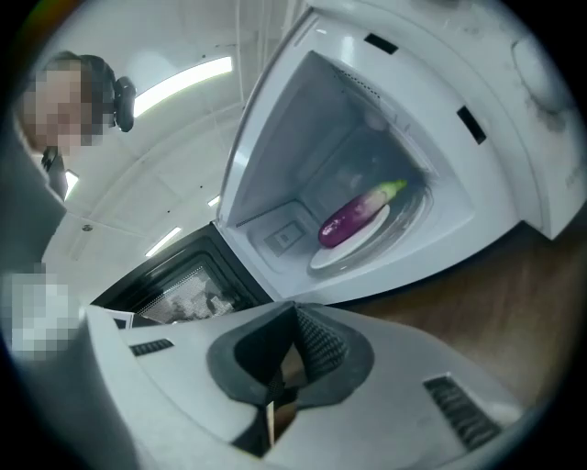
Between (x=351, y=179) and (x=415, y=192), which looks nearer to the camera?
(x=415, y=192)

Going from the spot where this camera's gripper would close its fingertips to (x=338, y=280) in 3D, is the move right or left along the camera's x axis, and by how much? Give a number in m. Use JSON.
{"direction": "right", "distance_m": 0.059}

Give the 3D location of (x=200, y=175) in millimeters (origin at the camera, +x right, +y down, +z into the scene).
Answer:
(-2189, -1300, 2699)

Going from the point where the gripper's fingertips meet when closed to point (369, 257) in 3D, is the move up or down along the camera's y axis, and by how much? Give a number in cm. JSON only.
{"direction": "up", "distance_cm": 2.4}

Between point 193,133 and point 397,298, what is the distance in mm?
3067

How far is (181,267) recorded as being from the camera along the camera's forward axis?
0.639 feet

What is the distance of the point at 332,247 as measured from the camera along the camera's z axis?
0.227 metres

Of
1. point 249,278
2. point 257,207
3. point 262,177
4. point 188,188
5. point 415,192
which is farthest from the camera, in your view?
point 188,188

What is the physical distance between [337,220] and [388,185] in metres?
0.089

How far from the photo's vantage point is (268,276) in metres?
0.244

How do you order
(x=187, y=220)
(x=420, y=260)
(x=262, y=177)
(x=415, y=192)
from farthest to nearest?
(x=187, y=220), (x=262, y=177), (x=415, y=192), (x=420, y=260)

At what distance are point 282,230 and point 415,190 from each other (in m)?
0.289

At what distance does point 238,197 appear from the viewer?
0.197 meters

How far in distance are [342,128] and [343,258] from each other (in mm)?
247

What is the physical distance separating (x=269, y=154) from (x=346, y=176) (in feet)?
0.737

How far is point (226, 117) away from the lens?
1917 mm

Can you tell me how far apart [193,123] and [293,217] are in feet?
8.698

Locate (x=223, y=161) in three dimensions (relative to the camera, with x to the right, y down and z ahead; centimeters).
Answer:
(-167.9, -165.8, 281.2)

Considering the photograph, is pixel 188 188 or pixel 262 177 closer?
pixel 262 177

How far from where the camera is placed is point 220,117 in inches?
72.59

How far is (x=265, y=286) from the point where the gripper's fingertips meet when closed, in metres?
0.147

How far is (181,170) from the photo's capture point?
7.244ft

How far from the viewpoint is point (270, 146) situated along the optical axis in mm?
150

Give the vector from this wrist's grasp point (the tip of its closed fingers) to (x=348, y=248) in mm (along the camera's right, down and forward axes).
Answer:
(79, -31, 71)

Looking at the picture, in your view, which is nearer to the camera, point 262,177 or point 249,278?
point 262,177

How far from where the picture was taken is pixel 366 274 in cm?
13.0

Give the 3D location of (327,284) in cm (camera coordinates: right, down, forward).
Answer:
(4.2, 6.7, 17.0)
